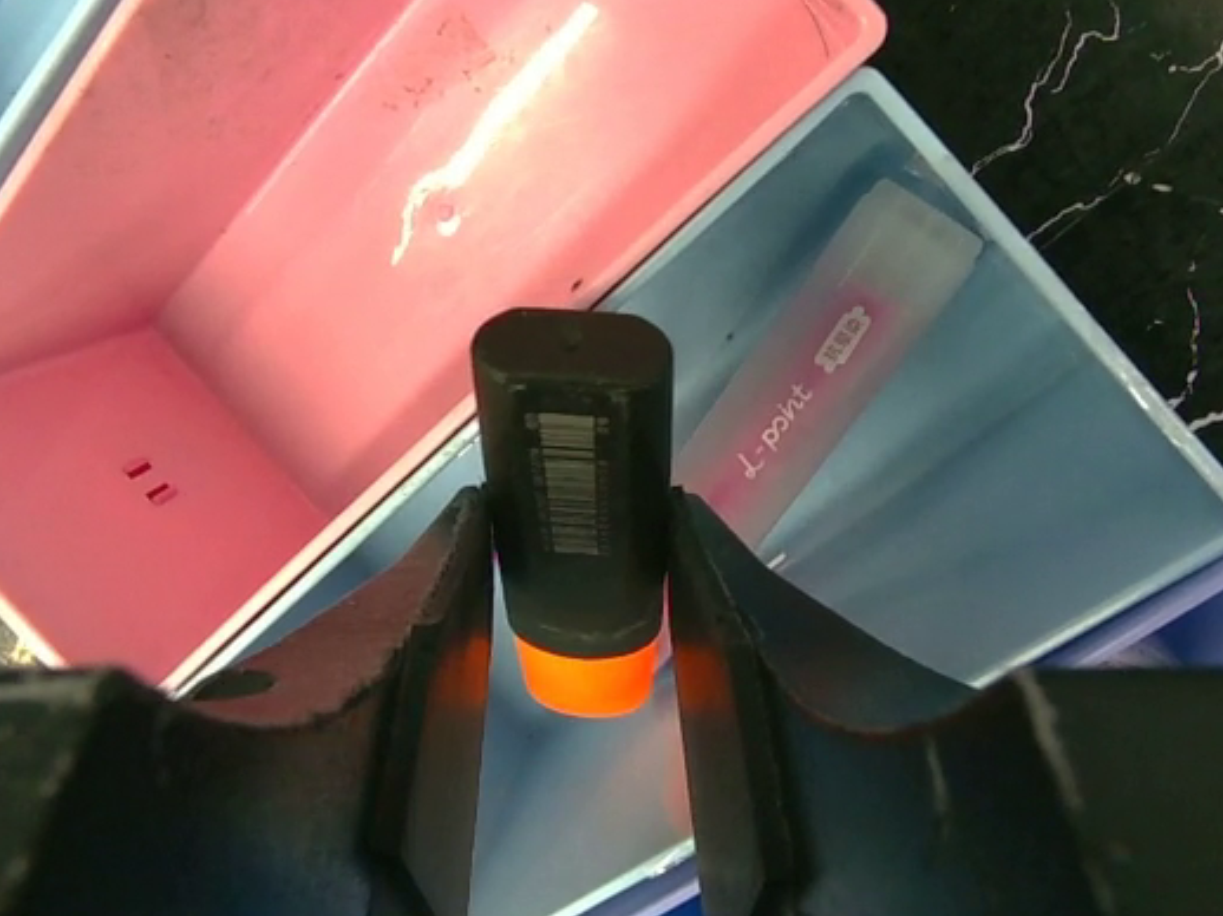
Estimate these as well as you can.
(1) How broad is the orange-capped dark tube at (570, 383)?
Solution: About 2.5 cm.
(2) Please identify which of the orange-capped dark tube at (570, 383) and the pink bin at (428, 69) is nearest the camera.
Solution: The orange-capped dark tube.
